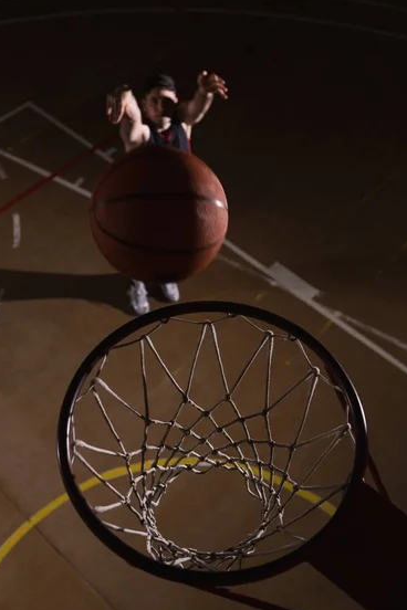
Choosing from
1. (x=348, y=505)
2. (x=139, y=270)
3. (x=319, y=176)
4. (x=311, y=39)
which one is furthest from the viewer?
(x=311, y=39)

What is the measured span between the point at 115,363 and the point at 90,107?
2675 mm

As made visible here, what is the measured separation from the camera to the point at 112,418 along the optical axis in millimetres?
4388

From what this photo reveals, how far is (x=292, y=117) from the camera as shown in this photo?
6200mm

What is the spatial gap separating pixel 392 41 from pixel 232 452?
480cm

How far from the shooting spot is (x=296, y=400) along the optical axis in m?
4.48

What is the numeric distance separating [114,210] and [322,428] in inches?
79.1

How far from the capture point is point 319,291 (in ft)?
16.5

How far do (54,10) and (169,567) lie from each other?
21.1ft

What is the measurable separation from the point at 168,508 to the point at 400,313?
2089 millimetres

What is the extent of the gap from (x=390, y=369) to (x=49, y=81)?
4.02 m

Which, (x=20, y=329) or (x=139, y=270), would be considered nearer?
(x=139, y=270)

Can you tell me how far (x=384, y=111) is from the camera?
20.6ft

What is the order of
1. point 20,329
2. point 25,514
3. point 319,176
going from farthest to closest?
point 319,176
point 20,329
point 25,514

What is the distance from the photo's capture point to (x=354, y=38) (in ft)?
23.2

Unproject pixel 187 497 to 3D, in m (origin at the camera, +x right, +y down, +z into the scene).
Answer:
(-0.09, 1.10, 4.10)

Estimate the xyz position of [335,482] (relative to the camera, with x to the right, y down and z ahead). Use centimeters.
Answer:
(76, 102, 414)

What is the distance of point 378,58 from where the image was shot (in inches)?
269

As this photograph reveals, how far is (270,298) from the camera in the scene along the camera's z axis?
4.97 metres

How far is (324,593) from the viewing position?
3.78 metres

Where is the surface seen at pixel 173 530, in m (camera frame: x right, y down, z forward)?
(-0.17, 1.26, 3.97)

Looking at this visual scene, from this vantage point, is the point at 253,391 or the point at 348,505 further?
the point at 253,391

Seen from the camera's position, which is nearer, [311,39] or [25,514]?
[25,514]
